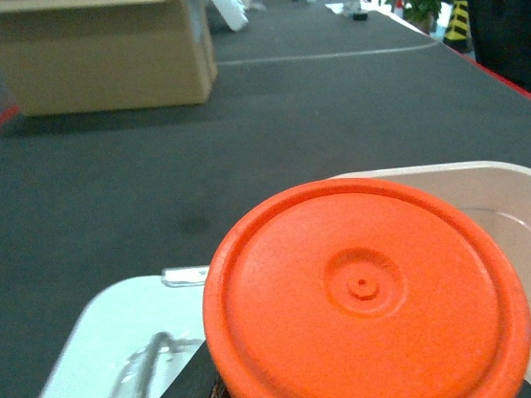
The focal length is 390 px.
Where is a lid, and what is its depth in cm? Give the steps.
Pixel: (366, 317)
Edges: (204, 316), (528, 316)
Apparent size = 528 - 204 = 324 px
True size ~ 5.2 cm
Distance from the camera = focal length * true size / apparent size = 390 * 5.2 / 324 = 6.3 cm
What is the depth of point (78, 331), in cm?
41.4
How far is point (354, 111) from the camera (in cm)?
89.2
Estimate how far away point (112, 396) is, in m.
0.36
